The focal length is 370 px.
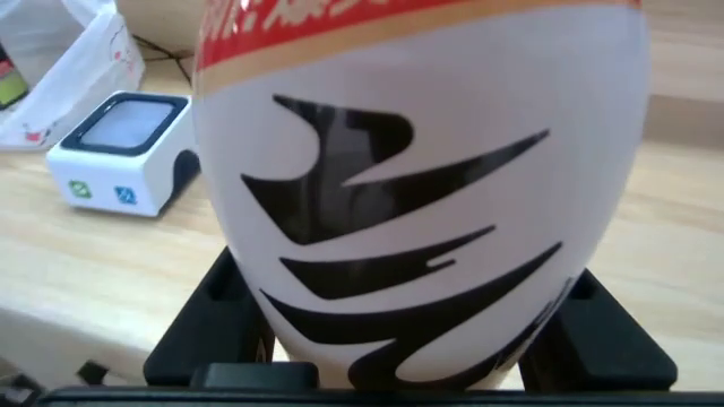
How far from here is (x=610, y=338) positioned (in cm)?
7.1

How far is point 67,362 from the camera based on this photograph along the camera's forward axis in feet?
1.028

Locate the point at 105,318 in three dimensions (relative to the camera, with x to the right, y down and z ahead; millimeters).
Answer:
(-184, 83, 267)

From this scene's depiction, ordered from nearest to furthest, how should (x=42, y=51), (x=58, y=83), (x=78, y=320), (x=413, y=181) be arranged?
(x=413, y=181) < (x=78, y=320) < (x=58, y=83) < (x=42, y=51)

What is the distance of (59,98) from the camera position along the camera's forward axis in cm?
41.0

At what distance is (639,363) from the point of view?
6.7 cm

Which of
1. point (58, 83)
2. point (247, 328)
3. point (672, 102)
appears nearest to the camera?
point (247, 328)

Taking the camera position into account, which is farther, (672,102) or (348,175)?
(672,102)

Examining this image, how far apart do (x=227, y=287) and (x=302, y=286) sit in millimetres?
30

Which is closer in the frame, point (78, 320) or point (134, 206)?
point (78, 320)

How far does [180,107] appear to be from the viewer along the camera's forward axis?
353mm

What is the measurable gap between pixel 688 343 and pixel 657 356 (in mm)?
253

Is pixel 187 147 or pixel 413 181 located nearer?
pixel 413 181

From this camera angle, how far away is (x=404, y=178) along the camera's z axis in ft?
0.170

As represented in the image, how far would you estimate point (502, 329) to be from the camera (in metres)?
0.067

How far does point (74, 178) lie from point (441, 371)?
1.193 feet

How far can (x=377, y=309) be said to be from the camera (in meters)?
0.063

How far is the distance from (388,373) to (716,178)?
46.7 centimetres

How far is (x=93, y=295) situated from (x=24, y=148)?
0.845ft

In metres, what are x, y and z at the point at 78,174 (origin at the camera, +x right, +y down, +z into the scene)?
(-0.240, -0.025, 0.314)

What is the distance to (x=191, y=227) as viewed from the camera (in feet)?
1.085

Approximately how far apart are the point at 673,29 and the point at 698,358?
409 millimetres

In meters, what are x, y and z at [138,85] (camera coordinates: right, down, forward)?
(-0.311, -0.166, 0.517)
